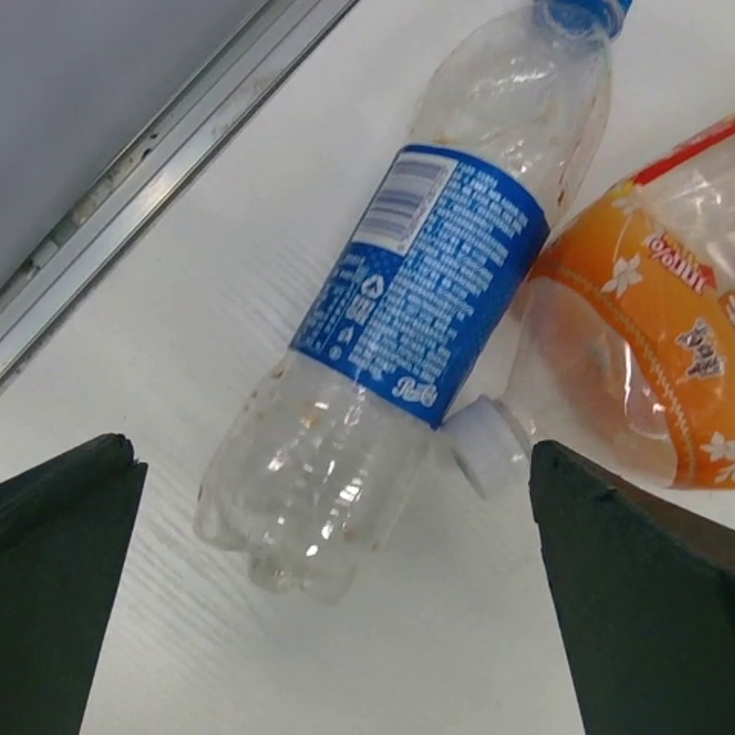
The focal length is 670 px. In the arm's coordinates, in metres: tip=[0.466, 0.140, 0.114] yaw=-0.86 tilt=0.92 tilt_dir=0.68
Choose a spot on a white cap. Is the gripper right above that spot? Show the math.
White cap: at (489, 444)
Where the gripper would land: (329, 438)
Gap right in the picture ≈ 0.049 m
Gap up in the picture ≈ -0.003 m
Picture right, in the arm's axes = (cos(yaw), sin(yaw)) = (cos(-0.86), sin(-0.86)) = (0.652, -0.758)
Picture up, in the arm's axes = (-sin(yaw), cos(yaw)) = (0.758, 0.652)
Move = gap right · picture right + gap up · picture up = 0.049 · (0.652, -0.758) + (-0.003) · (0.758, 0.652) = (0.030, -0.039) m
Goal = tip + move = (0.466, 0.140) + (0.030, -0.039) = (0.496, 0.101) m
Length of the move = √(0.030² + (-0.039)²) = 0.049 m
Lined up (within 0.02 m)? 0.049 ≥ 0.02, so no
